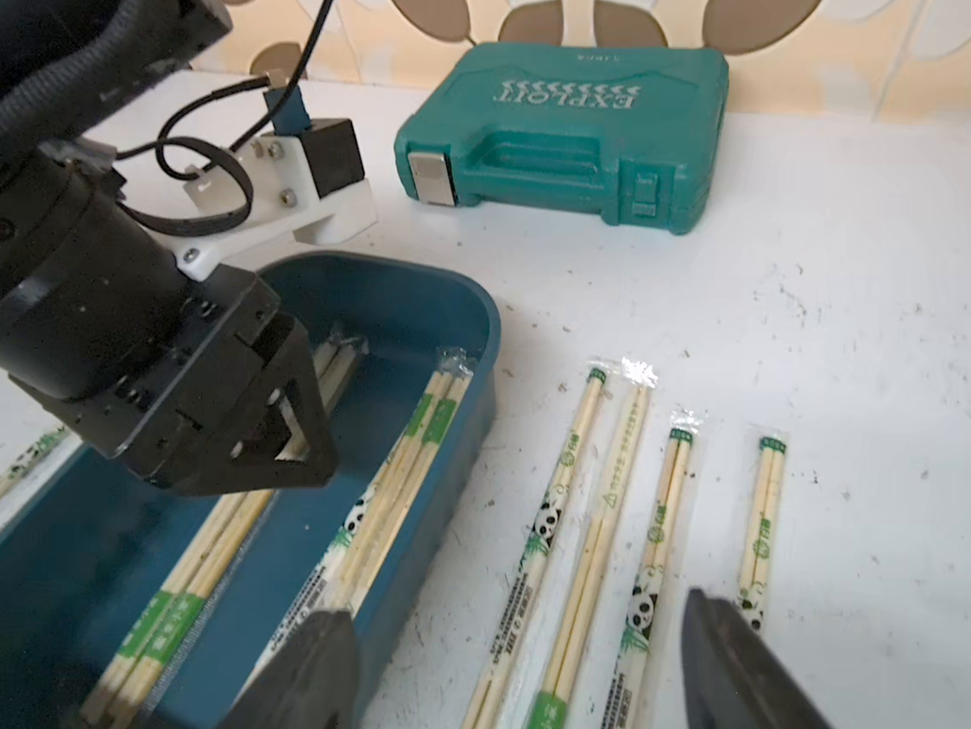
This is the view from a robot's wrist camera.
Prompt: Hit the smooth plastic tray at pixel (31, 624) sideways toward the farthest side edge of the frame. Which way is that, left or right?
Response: Right.

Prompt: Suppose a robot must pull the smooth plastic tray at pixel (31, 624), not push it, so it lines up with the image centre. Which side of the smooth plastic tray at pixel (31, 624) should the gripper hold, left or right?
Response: Right.

